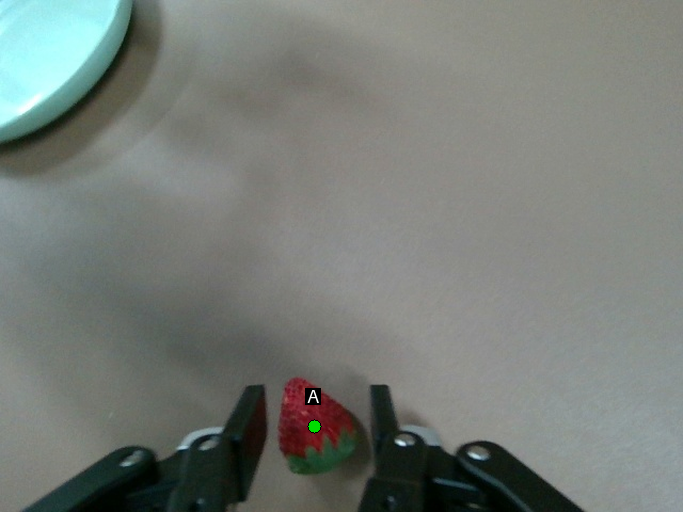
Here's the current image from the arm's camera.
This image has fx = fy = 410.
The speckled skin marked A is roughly 3.2 cm across.
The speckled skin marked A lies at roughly 15.4 cm from the camera.
